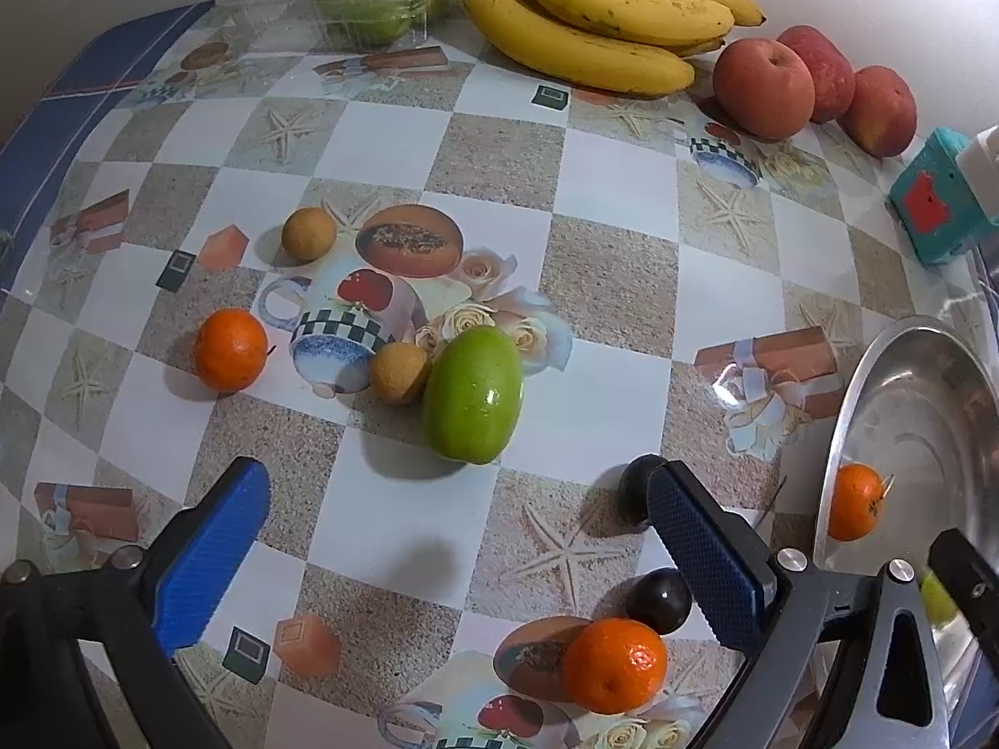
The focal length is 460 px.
[request] Reading the photo as a north-up map, which of the orange located at (614, 666) or the small tan fruit located at (400, 368) would you reach first when walking in from its northern edge?
[reply] the small tan fruit
[request] To carry the dark fruit located at (659, 599) over to the small tan fruit located at (400, 368), should the arm head toward the right side of the frame?
[reply] no
[request] Sweeping your gaze down the frame from its upper edge, which would you notice first, the orange located at (614, 666) or the small tan fruit located at (400, 368)?
[reply] the small tan fruit
[request] Numbering them 1 and 2 from the left in this photo, which gets number 1, the green mango located at (474, 385) or the dark fruit located at (659, 599)?
[reply] the green mango
